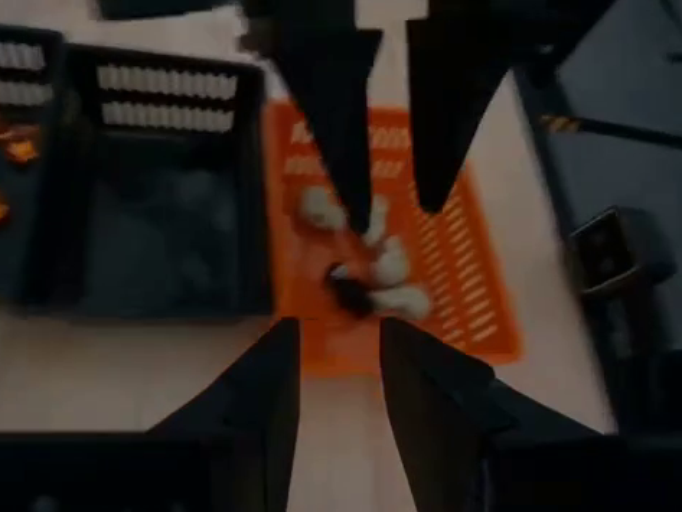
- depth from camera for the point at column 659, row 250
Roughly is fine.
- 29cm
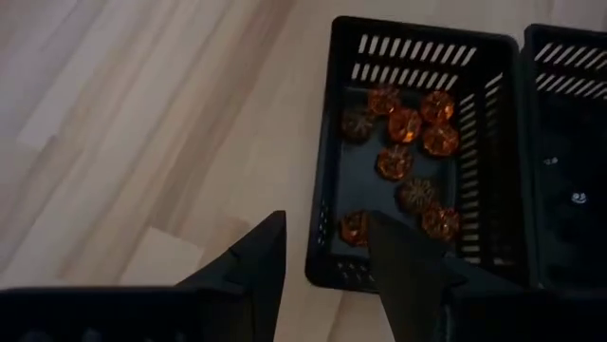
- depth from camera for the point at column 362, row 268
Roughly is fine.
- 18cm
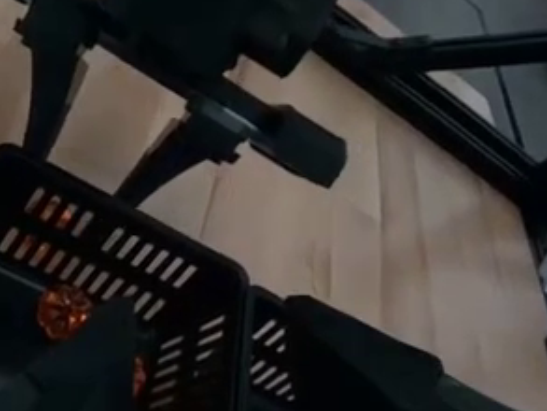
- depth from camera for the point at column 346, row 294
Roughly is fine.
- 38cm
